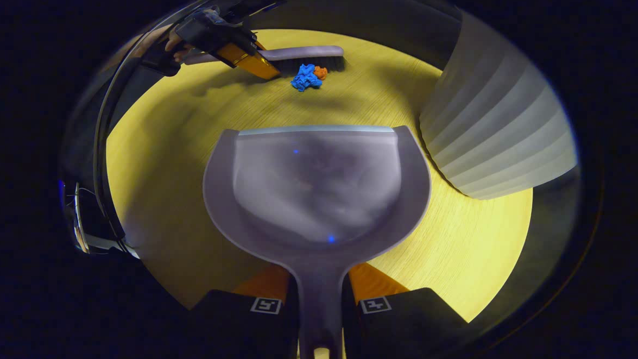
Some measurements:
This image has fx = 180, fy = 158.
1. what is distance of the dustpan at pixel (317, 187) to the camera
15.7 centimetres
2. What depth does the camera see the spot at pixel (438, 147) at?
15.0 centimetres
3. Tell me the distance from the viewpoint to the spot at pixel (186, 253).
14.3 centimetres
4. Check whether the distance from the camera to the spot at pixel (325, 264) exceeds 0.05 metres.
Yes
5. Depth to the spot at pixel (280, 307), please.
6.1 centimetres
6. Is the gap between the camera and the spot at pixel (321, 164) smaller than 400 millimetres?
Yes
